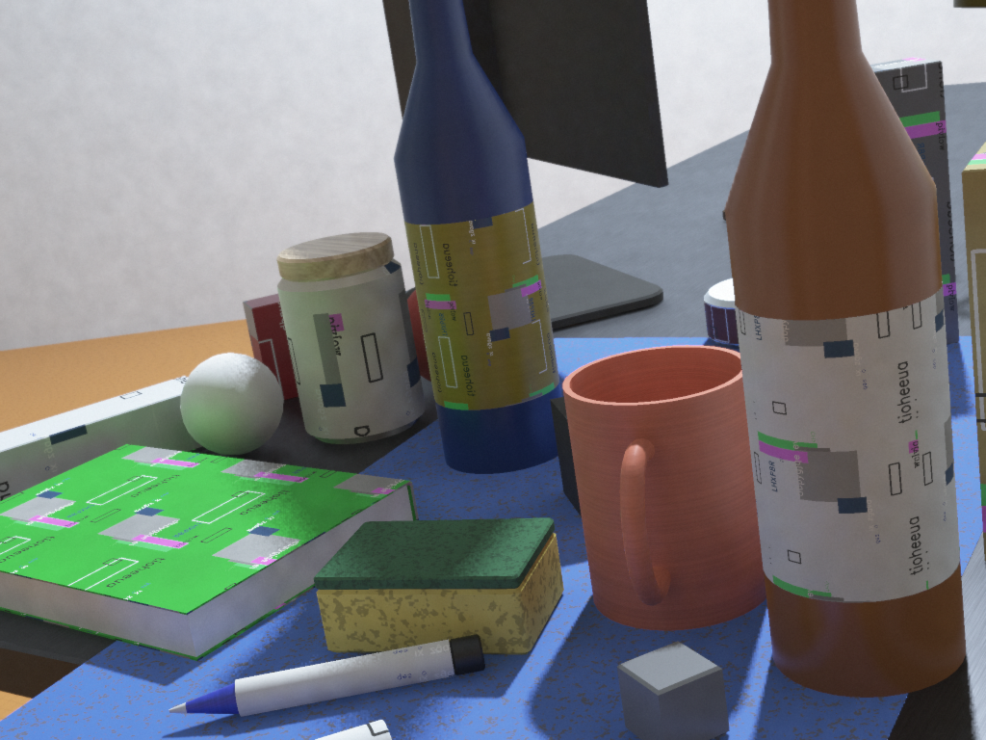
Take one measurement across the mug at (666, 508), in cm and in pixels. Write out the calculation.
Actual size ~ 13.1 cm
Edges: (649, 347), (679, 629)
Apparent size = sqrt((679 - 649)**2 + (629 - 347)**2) = 284 px
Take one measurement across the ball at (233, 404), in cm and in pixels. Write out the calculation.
Actual size ~ 6.5 cm
Edges: (180, 404), (282, 404)
Apparent size = 282 - 180 = 102 px
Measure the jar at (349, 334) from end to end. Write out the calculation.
Actual size ~ 13.5 cm
Edges: (332, 236), (368, 440)
Apparent size = sqrt((368 - 332)**2 + (440 - 236)**2) = 207 px
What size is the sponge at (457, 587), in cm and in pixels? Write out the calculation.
Actual size ~ 11.2 cm
Edges: (318, 590), (562, 585)
Apparent size = sqrt((562 - 318)**2 + (590 - 585)**2) = 244 px
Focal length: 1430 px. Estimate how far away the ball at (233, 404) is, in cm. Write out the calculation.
Depth = focal length * actual size / apparent size = 1430 * 6.5 / 102 = 91.1 cm
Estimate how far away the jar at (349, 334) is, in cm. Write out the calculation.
Depth = focal length * actual size / apparent size = 1430 * 13.5 / 207 = 93.3 cm
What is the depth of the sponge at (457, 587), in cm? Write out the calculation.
Depth = focal length * actual size / apparent size = 1430 * 11.2 / 244 = 65.6 cm
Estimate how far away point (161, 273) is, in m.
4.32
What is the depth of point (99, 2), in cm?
409.6
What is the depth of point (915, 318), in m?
0.51
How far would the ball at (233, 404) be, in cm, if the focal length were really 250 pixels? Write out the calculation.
Depth = focal length * actual size / apparent size = 250 * 6.5 / 102 = 15.9 cm
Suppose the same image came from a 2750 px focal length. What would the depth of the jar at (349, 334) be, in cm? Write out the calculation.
Depth = focal length * actual size / apparent size = 2750 * 13.5 / 207 = 179.3 cm
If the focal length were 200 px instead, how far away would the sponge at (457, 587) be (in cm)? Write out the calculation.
Depth = focal length * actual size / apparent size = 200 * 11.2 / 244 = 9.2 cm
